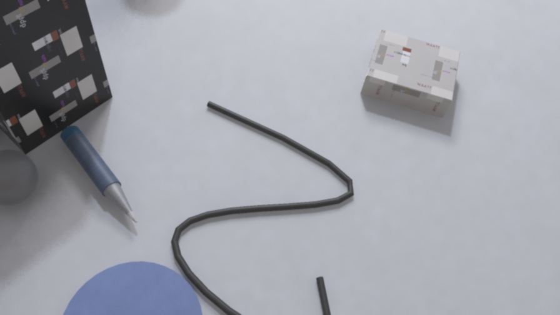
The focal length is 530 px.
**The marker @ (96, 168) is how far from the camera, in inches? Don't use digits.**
Seventeen inches

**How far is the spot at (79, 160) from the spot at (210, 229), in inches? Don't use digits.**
Five inches

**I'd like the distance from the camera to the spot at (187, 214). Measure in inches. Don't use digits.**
Seventeen inches

